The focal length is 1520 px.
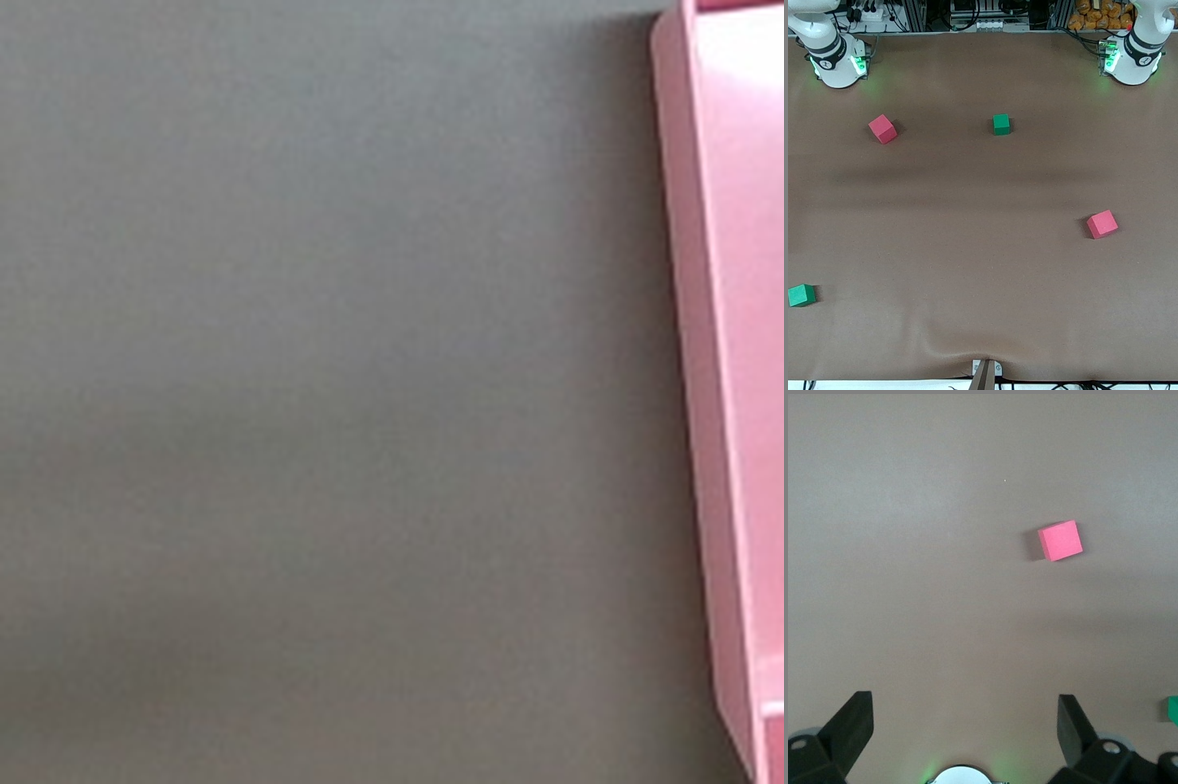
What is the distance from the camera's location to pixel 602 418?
642mm

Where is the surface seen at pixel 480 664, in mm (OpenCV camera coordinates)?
(38, 117, 655)

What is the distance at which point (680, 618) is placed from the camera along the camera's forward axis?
0.655 metres

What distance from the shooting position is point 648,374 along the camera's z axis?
2.099 feet

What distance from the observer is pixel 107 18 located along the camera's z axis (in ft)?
2.004

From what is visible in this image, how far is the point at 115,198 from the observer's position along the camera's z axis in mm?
621

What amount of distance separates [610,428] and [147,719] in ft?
0.770

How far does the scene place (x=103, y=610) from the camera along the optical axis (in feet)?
2.121

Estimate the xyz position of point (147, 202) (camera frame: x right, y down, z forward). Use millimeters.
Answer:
(-101, -78, 622)

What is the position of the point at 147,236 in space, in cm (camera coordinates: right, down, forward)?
(-10.1, -6.4, 62.4)

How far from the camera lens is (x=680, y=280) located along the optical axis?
2.026ft

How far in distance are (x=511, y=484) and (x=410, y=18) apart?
197 mm

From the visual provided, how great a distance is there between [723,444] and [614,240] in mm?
109

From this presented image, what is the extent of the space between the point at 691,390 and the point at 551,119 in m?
0.125

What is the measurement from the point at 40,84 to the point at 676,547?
328mm

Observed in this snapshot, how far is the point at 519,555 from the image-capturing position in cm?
64.9

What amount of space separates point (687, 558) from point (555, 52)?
0.219 metres

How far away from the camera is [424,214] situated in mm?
627
